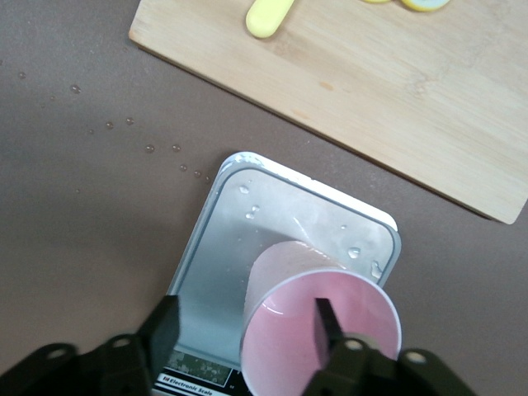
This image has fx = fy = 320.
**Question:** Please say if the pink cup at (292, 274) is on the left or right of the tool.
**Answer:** Right

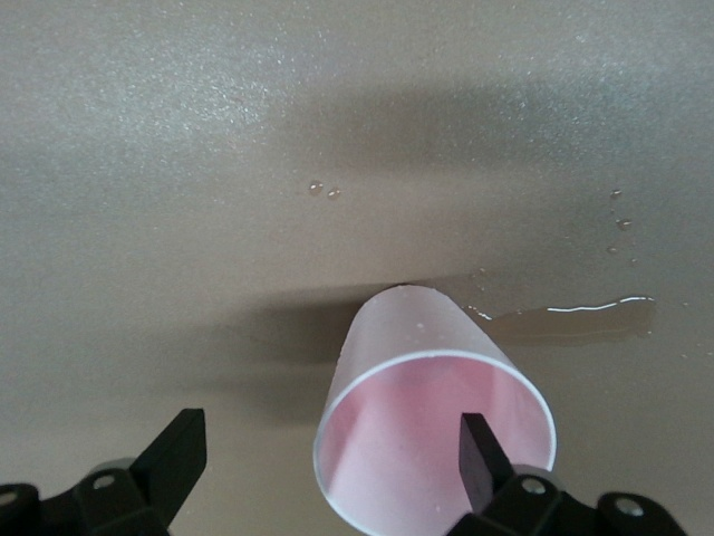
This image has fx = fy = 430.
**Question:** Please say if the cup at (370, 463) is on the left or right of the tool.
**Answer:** Right

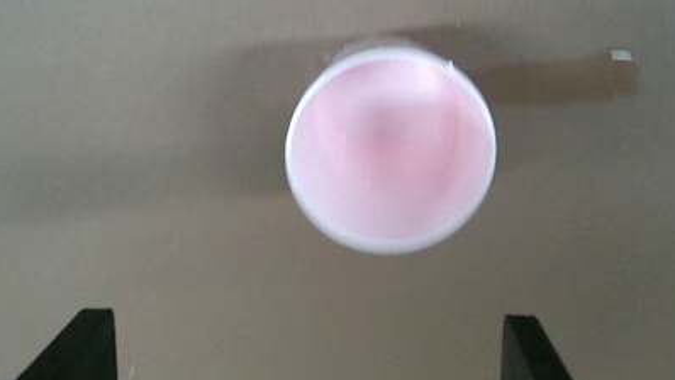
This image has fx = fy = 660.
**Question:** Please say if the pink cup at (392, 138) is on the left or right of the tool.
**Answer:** Right

